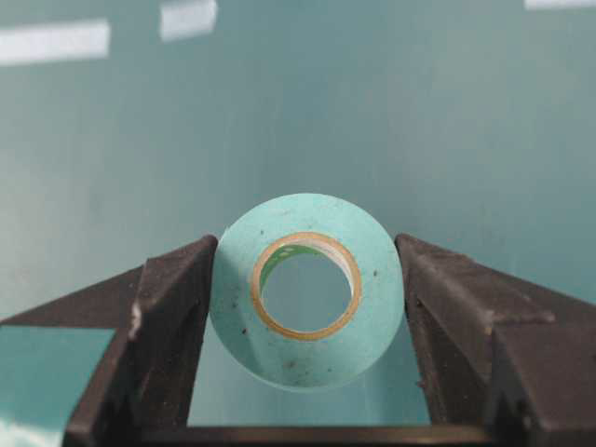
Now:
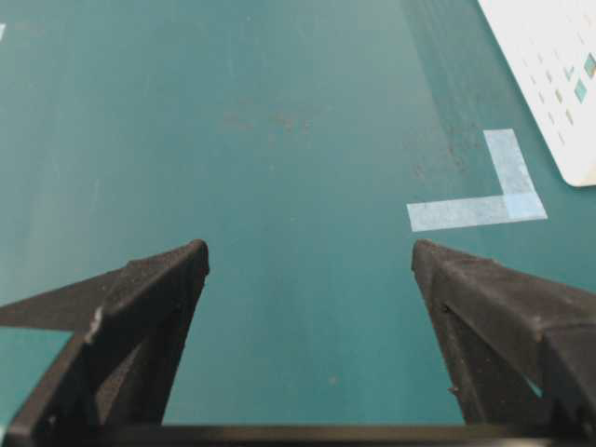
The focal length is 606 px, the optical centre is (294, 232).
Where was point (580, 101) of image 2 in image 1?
out of view
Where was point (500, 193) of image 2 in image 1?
out of view
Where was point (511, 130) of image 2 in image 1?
out of view
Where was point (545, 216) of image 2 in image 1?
out of view
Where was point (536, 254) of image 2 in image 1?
out of view
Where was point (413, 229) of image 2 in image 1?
out of view
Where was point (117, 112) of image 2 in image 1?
out of view
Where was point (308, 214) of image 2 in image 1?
out of view
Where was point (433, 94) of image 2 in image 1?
out of view
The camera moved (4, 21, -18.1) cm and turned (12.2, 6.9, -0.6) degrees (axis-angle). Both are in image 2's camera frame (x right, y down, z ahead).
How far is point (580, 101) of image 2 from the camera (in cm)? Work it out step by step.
Same point in image 1: out of view, so can't triangulate
Depth by eye ≈ 31.5 cm
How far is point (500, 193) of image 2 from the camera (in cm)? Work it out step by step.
Same point in image 1: out of view, so can't triangulate
Depth by eye ≈ 33.4 cm
